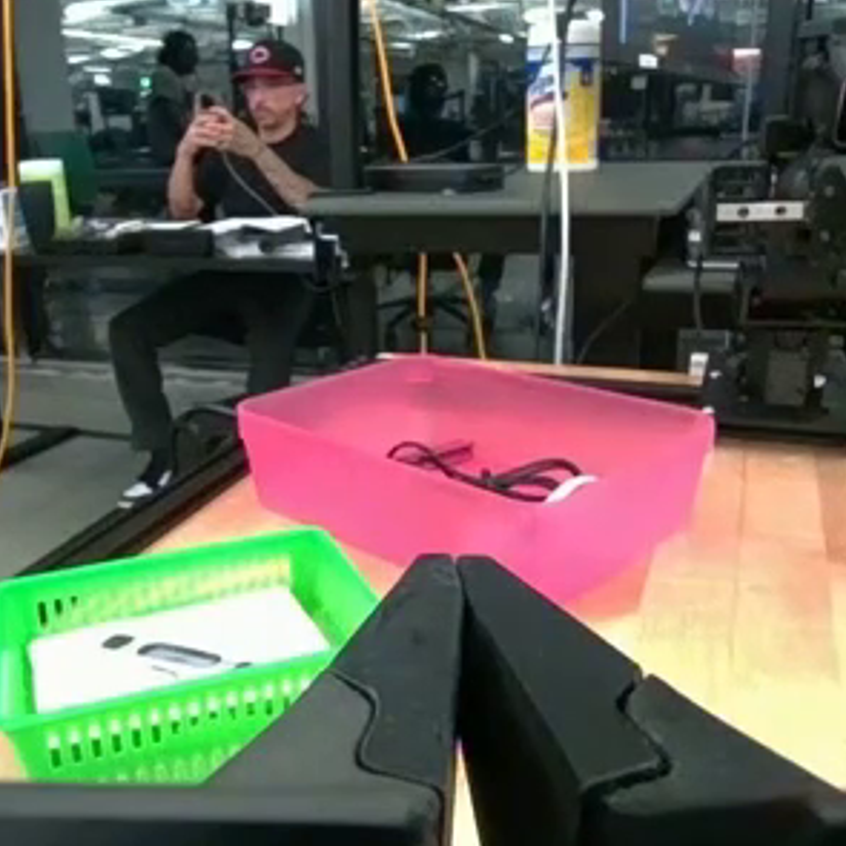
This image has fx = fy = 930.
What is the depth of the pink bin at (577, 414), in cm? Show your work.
Physical span ≈ 28.3 cm
Edge pixels: (239, 422), (688, 518)
Span in the image = √((688 - 239)² + (518 - 422)²) = 459 px
Depth = focal length × physical span / span in the image = 930 × 28.3 / 459 = 57.3 cm
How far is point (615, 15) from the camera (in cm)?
123.7
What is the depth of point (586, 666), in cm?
7.5
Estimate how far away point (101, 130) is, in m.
3.82
